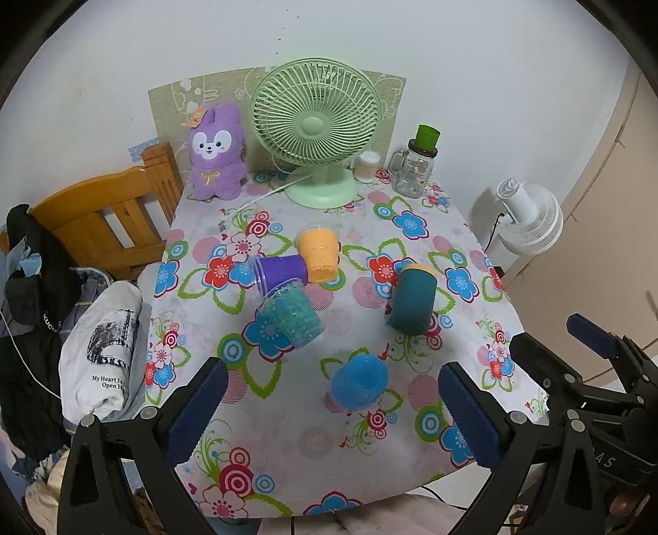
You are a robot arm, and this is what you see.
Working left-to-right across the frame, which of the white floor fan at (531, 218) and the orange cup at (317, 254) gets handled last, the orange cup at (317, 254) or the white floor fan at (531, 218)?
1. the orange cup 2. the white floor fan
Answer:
2
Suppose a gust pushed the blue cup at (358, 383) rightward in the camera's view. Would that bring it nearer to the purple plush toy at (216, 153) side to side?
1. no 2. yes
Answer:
1
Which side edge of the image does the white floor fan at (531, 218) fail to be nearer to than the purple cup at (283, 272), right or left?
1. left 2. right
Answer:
1
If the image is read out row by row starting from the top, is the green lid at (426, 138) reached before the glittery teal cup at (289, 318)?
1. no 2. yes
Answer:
2
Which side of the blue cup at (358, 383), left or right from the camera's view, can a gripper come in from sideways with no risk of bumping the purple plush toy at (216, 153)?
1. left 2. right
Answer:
2
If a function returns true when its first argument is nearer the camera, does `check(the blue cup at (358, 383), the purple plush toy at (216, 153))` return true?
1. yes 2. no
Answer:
1
